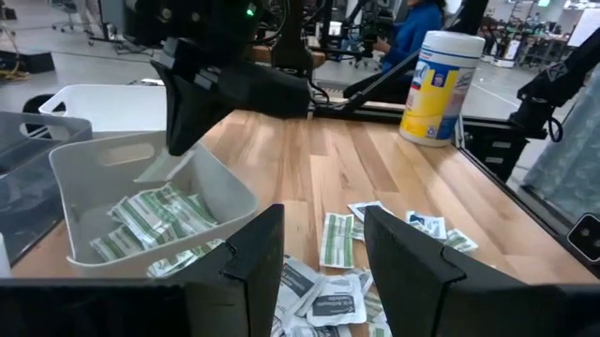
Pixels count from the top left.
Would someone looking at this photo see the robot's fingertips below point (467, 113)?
yes

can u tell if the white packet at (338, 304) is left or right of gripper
right

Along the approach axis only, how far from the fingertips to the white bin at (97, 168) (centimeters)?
21.1 centimeters

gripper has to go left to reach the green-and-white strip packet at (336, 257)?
no

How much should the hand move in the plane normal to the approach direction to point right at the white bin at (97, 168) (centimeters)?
left 23.4 centimeters / down 5.3 centimeters

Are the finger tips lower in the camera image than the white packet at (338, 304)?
no

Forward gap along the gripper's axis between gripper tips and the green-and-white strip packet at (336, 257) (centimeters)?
17.6 centimeters

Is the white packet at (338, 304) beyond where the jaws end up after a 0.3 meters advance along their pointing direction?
no

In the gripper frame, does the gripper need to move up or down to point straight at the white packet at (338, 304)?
down

